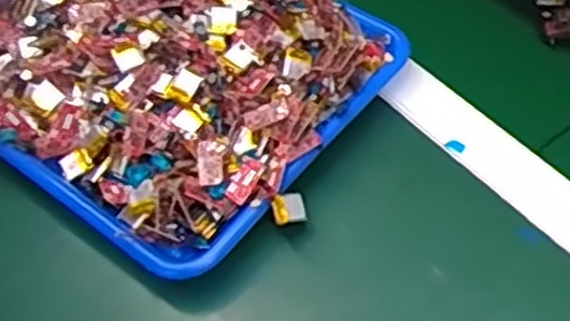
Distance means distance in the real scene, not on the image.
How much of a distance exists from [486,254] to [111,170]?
25.5 cm

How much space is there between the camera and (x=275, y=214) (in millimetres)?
509

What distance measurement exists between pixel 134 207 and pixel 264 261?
9.0 centimetres

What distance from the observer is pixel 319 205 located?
521mm

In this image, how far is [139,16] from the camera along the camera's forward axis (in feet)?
1.978

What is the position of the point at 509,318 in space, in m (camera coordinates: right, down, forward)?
(0.133, 0.094, 0.464)

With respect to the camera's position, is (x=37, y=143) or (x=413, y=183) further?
(x=37, y=143)

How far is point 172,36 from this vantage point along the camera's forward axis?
1.875 ft

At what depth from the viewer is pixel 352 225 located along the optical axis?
0.513 meters

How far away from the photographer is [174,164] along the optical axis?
0.527 metres

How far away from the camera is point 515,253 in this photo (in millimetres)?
482

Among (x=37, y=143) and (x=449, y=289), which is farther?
(x=37, y=143)

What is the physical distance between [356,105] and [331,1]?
83 millimetres

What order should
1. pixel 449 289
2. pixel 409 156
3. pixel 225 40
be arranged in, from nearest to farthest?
pixel 449 289
pixel 409 156
pixel 225 40

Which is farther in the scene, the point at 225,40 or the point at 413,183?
the point at 225,40

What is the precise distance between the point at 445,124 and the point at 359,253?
121mm

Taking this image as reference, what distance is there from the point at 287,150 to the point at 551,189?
190 millimetres

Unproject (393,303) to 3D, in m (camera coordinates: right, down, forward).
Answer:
(0.065, 0.086, 0.478)

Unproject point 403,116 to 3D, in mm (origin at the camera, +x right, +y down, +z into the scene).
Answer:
(83, -30, 549)

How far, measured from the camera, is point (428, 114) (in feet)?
1.832

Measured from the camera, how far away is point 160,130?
1.792ft

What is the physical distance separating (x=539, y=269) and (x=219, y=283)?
0.201 m

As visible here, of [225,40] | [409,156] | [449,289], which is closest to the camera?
[449,289]
